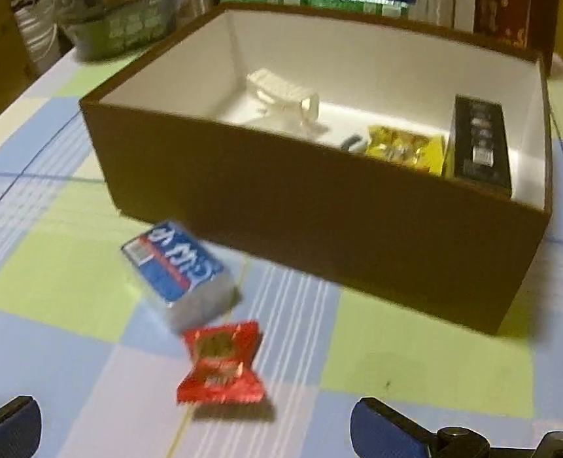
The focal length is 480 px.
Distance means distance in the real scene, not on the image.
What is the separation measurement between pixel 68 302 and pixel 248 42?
1.149 feet

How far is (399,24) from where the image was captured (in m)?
0.446

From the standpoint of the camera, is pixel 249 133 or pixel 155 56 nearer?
pixel 249 133

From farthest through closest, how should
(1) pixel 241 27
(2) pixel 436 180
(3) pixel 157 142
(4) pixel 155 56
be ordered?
1. (1) pixel 241 27
2. (4) pixel 155 56
3. (3) pixel 157 142
4. (2) pixel 436 180

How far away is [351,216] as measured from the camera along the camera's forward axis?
0.311m

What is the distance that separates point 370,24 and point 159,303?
343 millimetres

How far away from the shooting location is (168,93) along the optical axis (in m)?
0.444

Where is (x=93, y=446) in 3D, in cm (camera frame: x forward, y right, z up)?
(26.3, -11.3, -13.4)

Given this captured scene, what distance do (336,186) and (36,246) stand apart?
0.889ft

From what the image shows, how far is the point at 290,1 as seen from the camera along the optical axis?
0.599 meters

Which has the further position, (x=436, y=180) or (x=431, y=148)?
(x=431, y=148)

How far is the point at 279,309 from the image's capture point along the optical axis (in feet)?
1.115

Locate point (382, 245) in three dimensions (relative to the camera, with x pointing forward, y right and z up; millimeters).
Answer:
(314, 67, -10)

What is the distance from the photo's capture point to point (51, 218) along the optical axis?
0.419 meters

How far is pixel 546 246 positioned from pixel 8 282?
464 millimetres

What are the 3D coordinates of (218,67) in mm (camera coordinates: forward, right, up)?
(516, -64, 180)

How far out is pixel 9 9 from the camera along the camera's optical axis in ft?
3.965

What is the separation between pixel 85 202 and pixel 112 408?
0.221 meters

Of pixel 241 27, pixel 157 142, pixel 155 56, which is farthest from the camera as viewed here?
pixel 241 27

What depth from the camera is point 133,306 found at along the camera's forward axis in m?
0.342

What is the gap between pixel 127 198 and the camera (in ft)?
1.320

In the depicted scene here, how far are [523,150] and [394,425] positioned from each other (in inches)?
17.40

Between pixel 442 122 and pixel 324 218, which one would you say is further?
pixel 442 122
